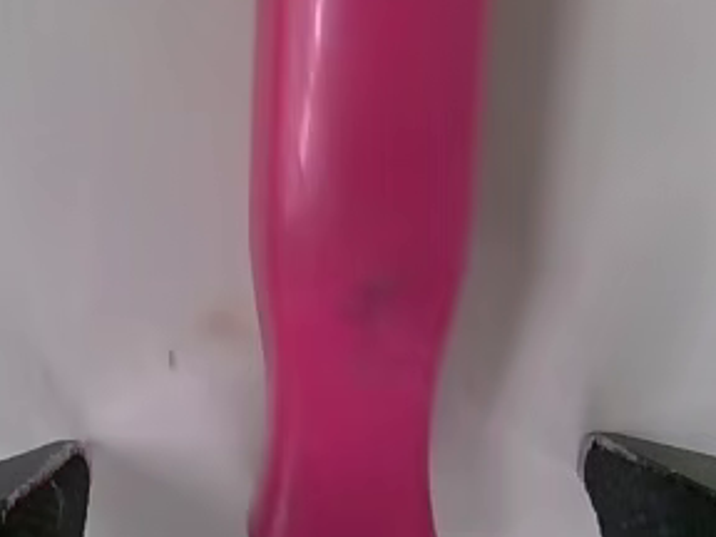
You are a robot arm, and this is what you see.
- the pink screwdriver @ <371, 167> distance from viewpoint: 9 cm.
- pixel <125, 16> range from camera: 10 cm.
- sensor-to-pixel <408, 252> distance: 9 cm.
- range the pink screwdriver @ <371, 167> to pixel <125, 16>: 3 cm.
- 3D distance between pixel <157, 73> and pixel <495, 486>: 5 cm.
